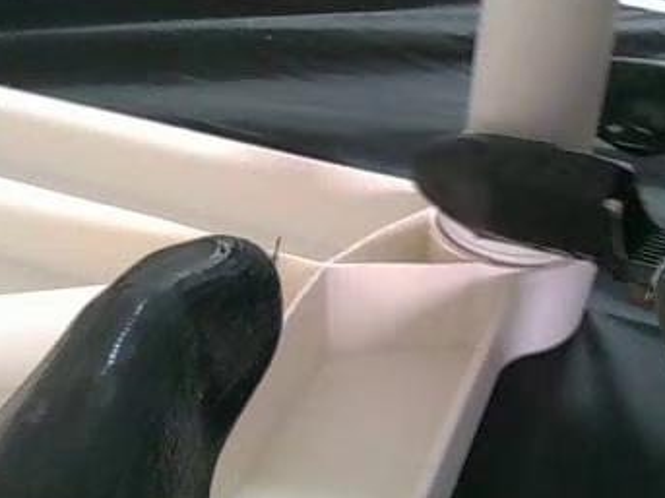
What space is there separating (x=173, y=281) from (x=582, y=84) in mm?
159

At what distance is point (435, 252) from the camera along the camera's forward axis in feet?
0.827

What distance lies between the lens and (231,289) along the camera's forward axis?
85 mm

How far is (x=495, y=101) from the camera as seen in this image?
0.218 meters

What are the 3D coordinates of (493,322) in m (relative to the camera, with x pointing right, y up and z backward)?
(0.050, -0.023, -0.241)

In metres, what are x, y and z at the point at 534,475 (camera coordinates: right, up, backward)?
(0.059, -0.067, -0.227)

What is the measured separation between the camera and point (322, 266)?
0.240 meters

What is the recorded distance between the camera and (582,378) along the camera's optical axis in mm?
261

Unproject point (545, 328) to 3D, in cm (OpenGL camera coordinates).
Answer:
(7.2, -2.7, -25.8)

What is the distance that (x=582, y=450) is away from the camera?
23.6cm

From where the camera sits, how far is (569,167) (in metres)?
0.197

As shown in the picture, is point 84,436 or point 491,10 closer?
point 84,436

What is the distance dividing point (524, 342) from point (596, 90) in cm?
9.2

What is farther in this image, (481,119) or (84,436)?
(481,119)

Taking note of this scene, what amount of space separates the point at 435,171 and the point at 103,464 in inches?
6.92

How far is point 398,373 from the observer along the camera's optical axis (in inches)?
9.62

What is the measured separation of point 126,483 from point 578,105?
0.584 ft

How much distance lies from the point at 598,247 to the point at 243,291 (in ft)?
0.437

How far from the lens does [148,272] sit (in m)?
0.083
